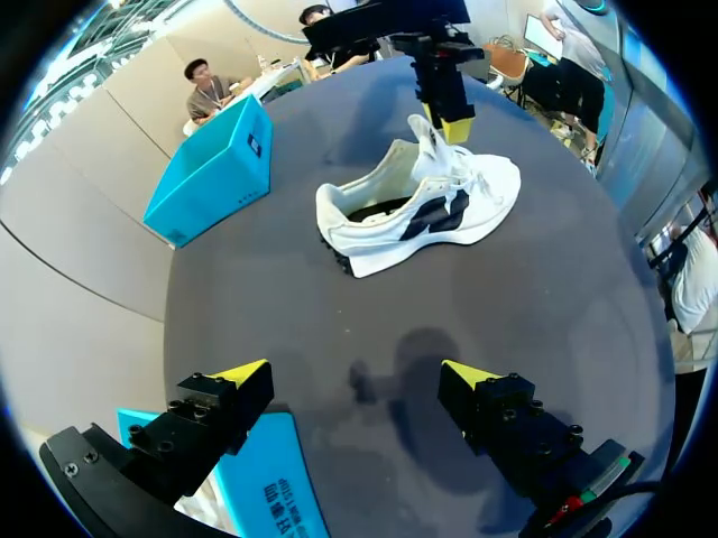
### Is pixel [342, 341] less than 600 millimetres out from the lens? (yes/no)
yes

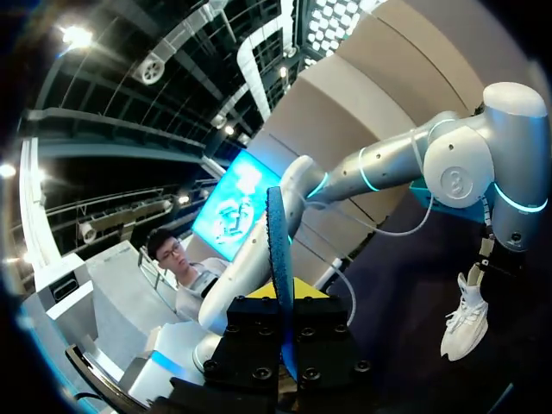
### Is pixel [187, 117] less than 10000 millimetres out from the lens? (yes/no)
yes

